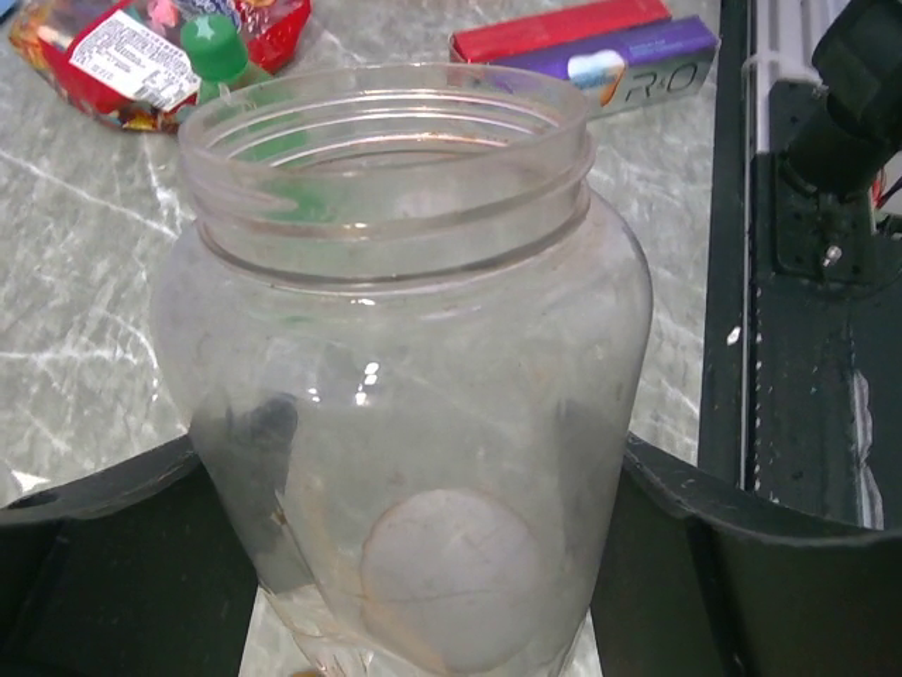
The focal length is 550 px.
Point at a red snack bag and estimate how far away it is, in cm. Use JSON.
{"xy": [110, 55], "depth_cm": 43.3}
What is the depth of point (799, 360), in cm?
37.5
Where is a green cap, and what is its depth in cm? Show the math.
Pixel: (214, 48)
Opposite edges: (190, 60), (238, 36)
Size in the image = sqrt((238 - 190)**2 + (60 - 36)**2) = 54 px
Real size ~ 2.9 cm
Depth = focal length * real size / size in the image = 550 * 2.9 / 54 = 29.5 cm
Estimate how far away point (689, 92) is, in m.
0.480
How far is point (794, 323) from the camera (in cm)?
38.7
